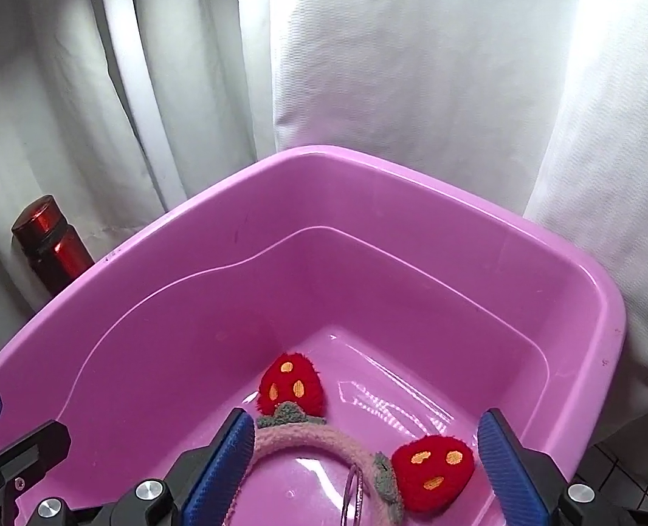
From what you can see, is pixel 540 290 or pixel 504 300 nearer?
pixel 540 290

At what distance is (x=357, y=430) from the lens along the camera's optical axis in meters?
0.293

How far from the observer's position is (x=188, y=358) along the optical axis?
0.895ft

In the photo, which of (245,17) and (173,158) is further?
(173,158)

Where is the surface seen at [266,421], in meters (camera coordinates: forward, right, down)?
(0.274, -0.048, 0.122)

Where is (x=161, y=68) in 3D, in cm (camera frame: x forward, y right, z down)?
(35.3, -18.6, -22.5)

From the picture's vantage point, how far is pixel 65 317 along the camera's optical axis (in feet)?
0.629

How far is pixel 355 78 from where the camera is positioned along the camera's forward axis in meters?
0.235

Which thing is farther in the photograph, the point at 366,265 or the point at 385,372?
the point at 385,372

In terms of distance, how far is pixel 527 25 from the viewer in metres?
0.179

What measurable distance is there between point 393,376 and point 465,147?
8.24 inches

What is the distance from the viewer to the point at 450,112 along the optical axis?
0.248 m

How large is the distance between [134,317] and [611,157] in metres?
0.287

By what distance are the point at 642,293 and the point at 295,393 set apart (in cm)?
25.6

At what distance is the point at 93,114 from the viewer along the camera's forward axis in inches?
13.51

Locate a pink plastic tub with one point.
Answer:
[134,278]

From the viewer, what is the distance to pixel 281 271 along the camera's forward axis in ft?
1.010

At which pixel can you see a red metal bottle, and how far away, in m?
(51, 245), 0.338 m

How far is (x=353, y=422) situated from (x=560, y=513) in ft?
0.850
